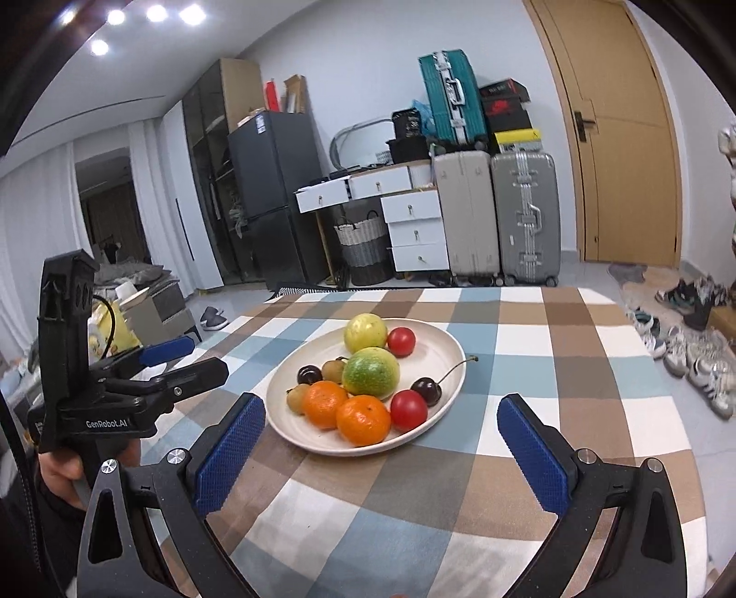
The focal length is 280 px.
- Work out how far the green-orange citrus located at (370,373) is from the camera's viewpoint.
- 10.0 inches.
- Who is nearer to the camera, the checked tablecloth located at (552,368) or the spot at pixel (268,203)?
- The checked tablecloth located at (552,368).
- What distance is the white plate located at (449,345) from the camera at?
- 12.1 inches.
- How much larger is the depth of the yellow fruit located at (366,332) than that of the spot at pixel (425,409)?
- 3.9 inches.
